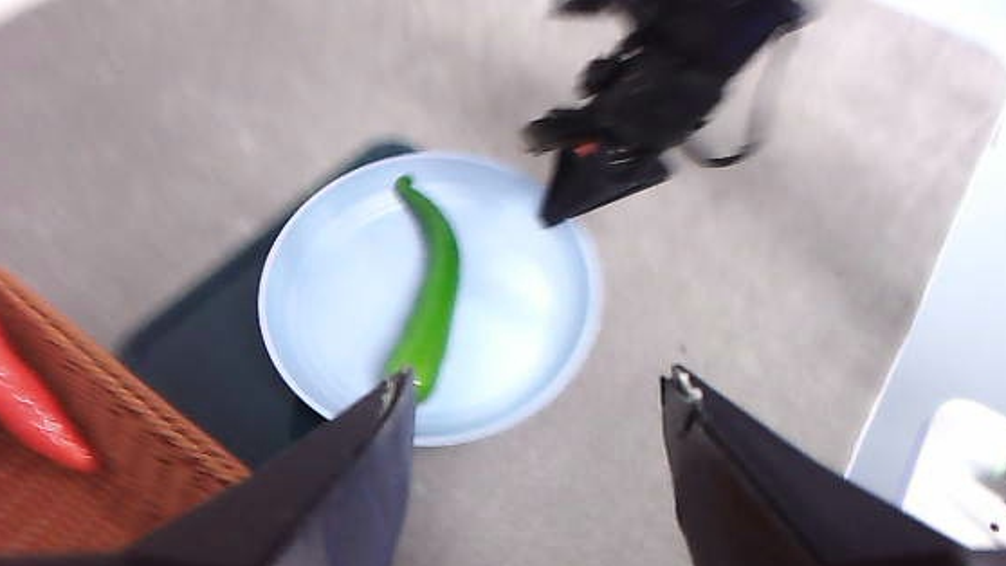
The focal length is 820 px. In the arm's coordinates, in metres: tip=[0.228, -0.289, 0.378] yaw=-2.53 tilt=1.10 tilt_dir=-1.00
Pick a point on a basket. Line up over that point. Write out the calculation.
Basket: at (114, 428)
Going straight down, the gripper lands: below the image
Gap right in the image ≈ -0.216 m
Gap up in the image ≈ 0.159 m
Image right, in the arm's axes = (cos(yaw), sin(yaw)) = (cos(-2.53), sin(-2.53)) = (-0.819, -0.574)
Image up, in the arm's axes = (-sin(yaw), cos(yaw)) = (0.574, -0.819)
Move = gap right × image right + gap up × image up = -0.216 × (-0.819, -0.574) + 0.159 × (0.574, -0.819) = (0.268, -0.006) m
Goal = tip + move = (0.228, -0.289) + (0.268, -0.006) = (0.496, -0.295) m
Length of the move = √(0.268² + (-0.006)²) = 0.268 m
Lined up before moving (within 0.02 m)? 0.268 ≥ 0.02, so no
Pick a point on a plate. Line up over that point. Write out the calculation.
Plate: at (529, 319)
Going straight down, the gripper lands: below the image
Gap right in the image ≈ 0.014 m
Gap up in the image ≈ 0.270 m
Image right, in the arm's axes = (cos(yaw), sin(yaw)) = (cos(-2.53), sin(-2.53)) = (-0.819, -0.574)
Image up, in the arm's axes = (-sin(yaw), cos(yaw)) = (0.574, -0.819)
Move = gap right × image right + gap up × image up = 0.014 × (-0.819, -0.574) + 0.270 × (0.574, -0.819) = (0.144, -0.229) m
Goal = tip + move = (0.228, -0.289) + (0.144, -0.229) = (0.372, -0.518) m
Length of the move = √(0.144² + (-0.229)²) = 0.271 m
Lined up before moving (within 0.02 m)? 0.271 ≥ 0.02, so no
